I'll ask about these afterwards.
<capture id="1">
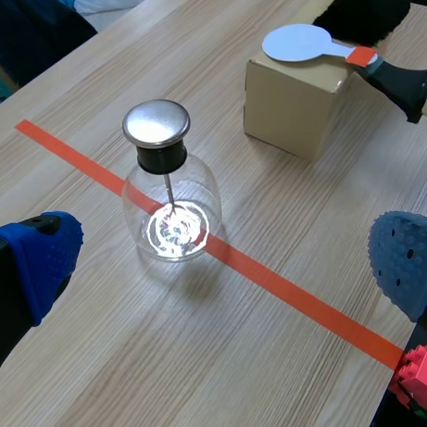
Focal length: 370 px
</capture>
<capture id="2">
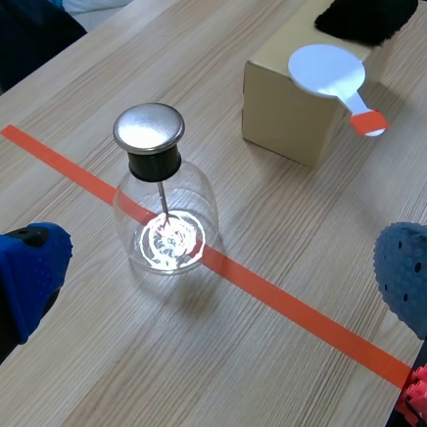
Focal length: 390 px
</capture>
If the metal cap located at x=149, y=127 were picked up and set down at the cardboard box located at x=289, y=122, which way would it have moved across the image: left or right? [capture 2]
Right

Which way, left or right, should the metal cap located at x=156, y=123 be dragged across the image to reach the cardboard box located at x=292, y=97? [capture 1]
Right

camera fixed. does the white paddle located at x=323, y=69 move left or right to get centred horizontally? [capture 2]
Left

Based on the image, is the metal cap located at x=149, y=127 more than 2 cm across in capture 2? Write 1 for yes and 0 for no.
1

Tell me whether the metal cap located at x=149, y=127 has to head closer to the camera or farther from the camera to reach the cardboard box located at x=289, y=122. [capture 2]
Farther

